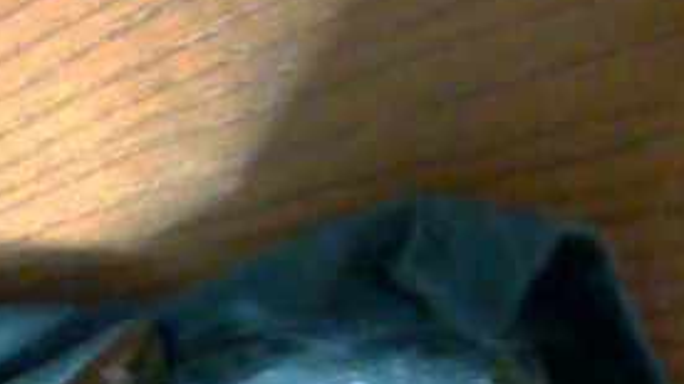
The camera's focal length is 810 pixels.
[INFO] estimated 3D distance, pixel (382, 199) to pixel (474, 229) (centimeters): 1.3
[INFO] additional distance pixel (38, 367) beyond pixel (214, 16) (centimeters): 2.6
[INFO] 3D distance between pixel (288, 162) and pixel (591, 28) (centimeters): 4.2
[INFO] pixel (288, 162) camera range (centimeters): 10.6
